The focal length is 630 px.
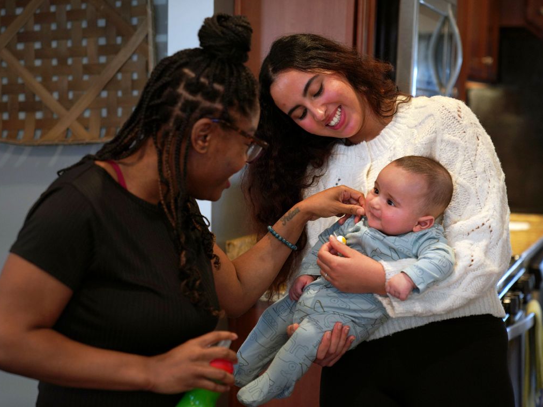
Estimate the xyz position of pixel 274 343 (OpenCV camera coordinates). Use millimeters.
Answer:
(8, 352, 1569)

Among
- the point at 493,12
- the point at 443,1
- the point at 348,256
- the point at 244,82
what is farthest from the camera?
the point at 493,12

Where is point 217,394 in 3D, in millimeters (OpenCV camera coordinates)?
(-94, 333, 1087)

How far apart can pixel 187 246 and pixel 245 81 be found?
33 centimetres

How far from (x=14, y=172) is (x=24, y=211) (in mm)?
153

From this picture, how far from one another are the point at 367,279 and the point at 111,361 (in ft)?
2.00

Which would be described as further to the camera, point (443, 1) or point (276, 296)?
point (443, 1)

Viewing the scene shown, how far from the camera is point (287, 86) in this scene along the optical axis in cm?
157

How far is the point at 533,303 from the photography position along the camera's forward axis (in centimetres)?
261

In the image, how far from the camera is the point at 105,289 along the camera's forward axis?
106 cm

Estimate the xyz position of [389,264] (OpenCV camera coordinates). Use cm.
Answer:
(27, 14, 142)

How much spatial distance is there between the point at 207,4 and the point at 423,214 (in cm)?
110

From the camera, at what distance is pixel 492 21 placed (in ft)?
13.0

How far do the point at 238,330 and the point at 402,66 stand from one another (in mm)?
1170

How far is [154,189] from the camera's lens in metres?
1.15

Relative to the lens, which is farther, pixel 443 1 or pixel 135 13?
pixel 443 1

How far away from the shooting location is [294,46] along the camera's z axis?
1590 millimetres

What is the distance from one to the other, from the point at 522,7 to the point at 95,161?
3639mm

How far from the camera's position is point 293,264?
1676mm

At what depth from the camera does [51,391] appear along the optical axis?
1.09 meters

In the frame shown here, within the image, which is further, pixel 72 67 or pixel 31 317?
pixel 72 67

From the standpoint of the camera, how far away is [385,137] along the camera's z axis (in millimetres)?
1599

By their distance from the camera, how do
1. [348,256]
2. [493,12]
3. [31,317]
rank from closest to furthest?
[31,317], [348,256], [493,12]
